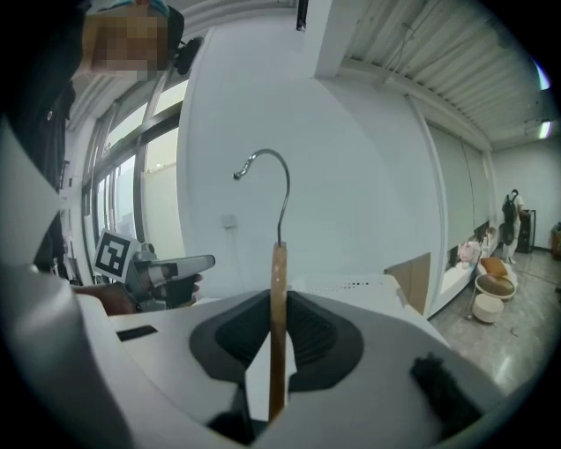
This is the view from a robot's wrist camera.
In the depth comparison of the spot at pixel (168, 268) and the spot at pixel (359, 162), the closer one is the spot at pixel (168, 268).
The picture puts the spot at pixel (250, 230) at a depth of 838 millimetres.
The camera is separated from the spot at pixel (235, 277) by 850 millimetres.
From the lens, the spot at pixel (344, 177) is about 818 millimetres away.
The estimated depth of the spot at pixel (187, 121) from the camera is 787 millimetres.
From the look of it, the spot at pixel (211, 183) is 824 millimetres from the camera.
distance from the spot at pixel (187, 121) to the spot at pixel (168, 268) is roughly 1243 millimetres
